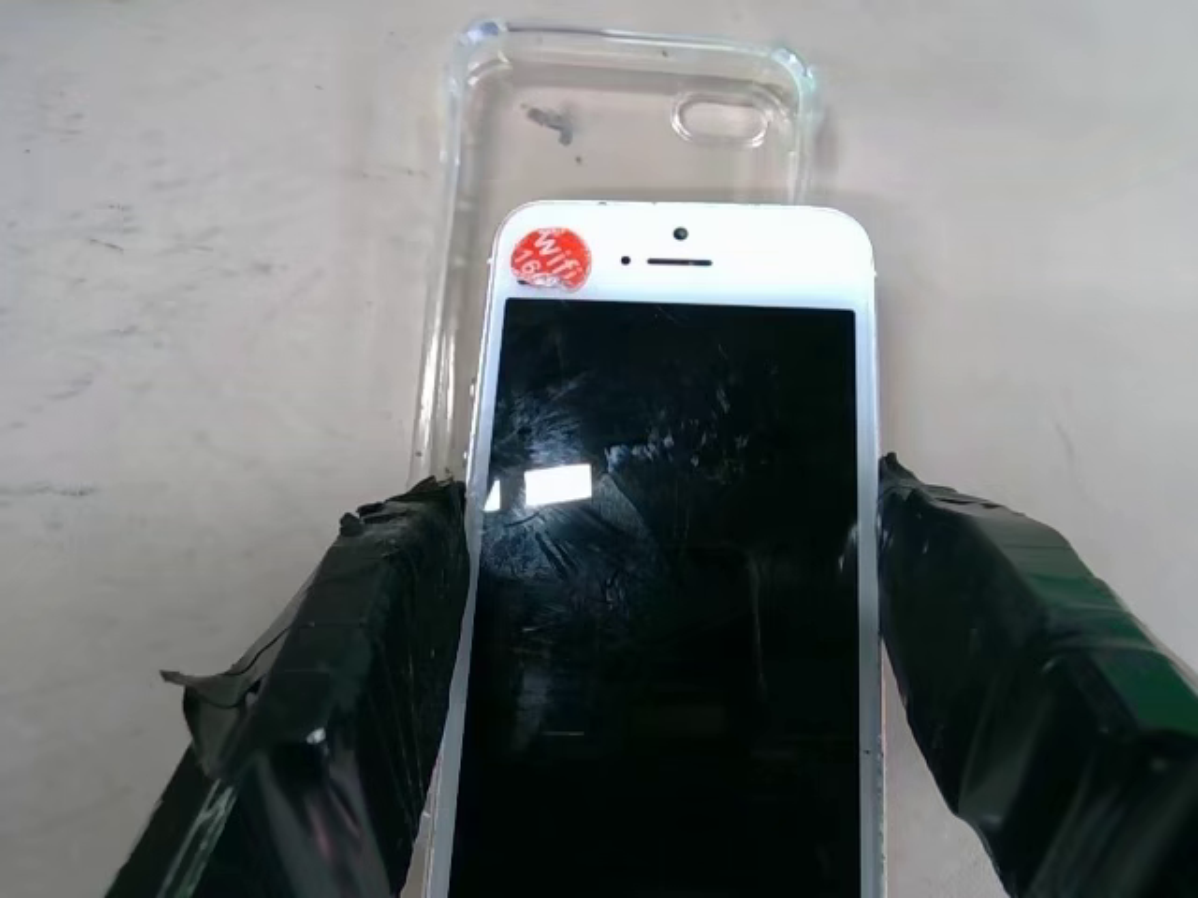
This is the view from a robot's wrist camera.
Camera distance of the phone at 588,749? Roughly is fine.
9 cm
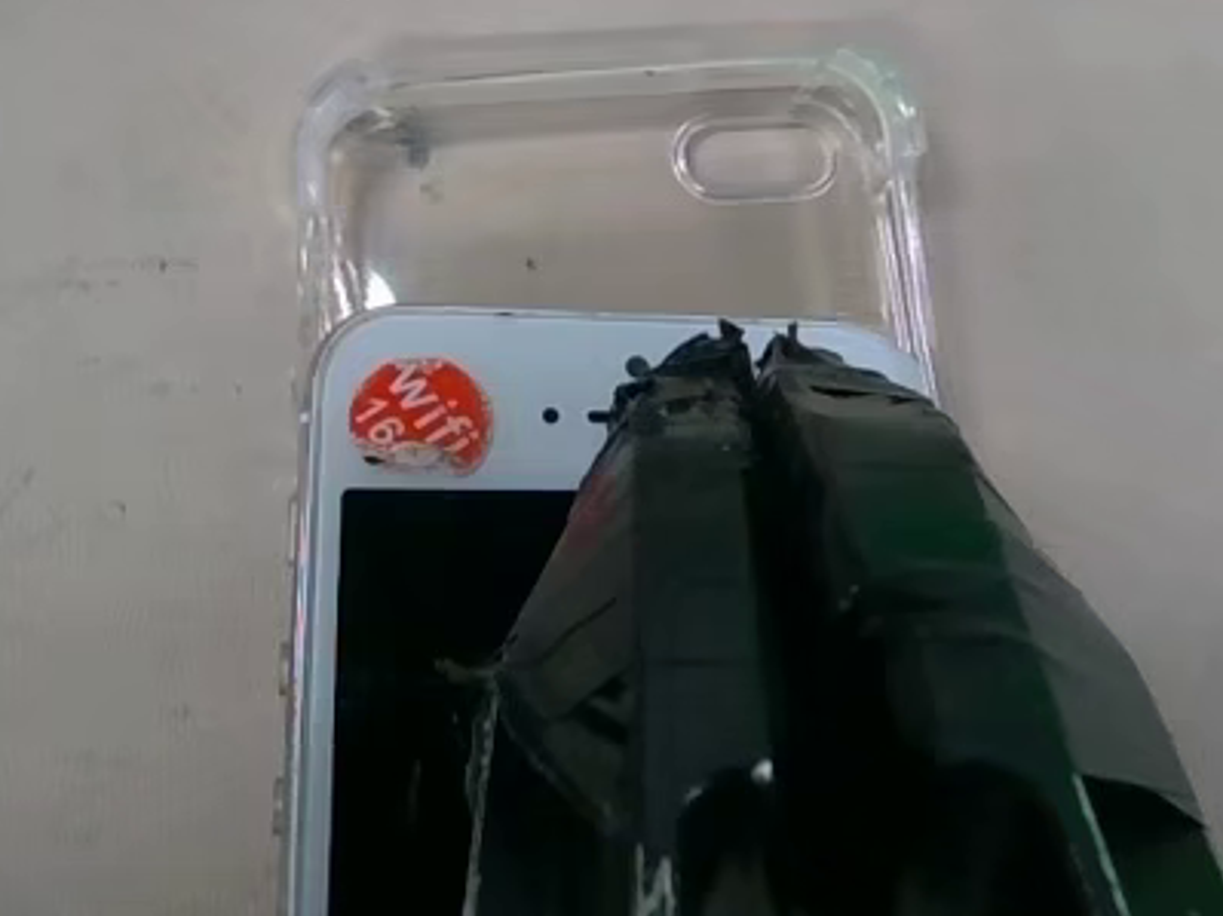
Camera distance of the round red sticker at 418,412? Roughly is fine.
9 cm
